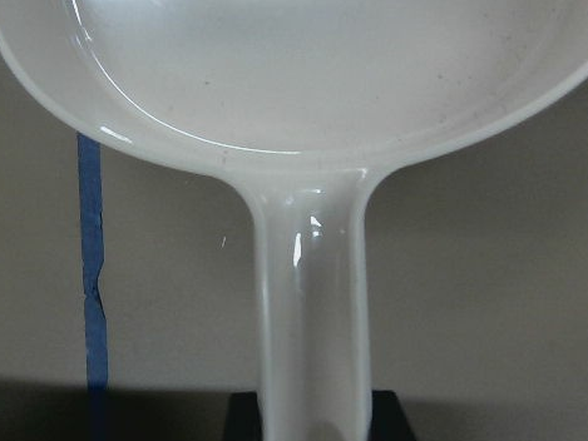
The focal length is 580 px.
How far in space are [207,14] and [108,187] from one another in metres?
0.085

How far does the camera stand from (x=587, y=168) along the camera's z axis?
0.235 metres

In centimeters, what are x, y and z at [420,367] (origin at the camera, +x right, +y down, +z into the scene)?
(5.3, 6.2, 24.8)

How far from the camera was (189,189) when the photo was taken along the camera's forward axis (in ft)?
0.814

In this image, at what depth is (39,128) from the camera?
25.1 centimetres

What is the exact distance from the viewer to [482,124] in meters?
0.175

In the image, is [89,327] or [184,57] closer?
[184,57]

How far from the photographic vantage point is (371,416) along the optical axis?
0.481 ft

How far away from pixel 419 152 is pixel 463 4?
82 mm

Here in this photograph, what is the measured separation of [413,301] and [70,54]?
0.168m

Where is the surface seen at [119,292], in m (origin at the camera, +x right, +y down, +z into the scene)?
(-0.077, 0.032, 0.255)

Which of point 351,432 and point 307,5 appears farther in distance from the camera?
point 307,5

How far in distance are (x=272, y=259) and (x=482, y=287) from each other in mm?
117

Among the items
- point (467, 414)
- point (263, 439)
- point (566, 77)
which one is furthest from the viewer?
point (467, 414)

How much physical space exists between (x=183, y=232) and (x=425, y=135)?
0.109 m

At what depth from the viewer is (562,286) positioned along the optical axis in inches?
9.46

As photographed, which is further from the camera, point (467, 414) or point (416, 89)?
point (467, 414)

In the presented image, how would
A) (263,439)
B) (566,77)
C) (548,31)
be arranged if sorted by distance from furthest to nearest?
(548,31)
(566,77)
(263,439)

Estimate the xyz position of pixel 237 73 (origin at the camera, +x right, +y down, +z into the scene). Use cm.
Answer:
(-2.2, -5.7, 22.5)

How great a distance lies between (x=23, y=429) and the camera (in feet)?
0.869

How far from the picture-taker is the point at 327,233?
0.162 metres

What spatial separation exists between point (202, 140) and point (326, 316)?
9.6cm

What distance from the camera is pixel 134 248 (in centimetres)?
25.3
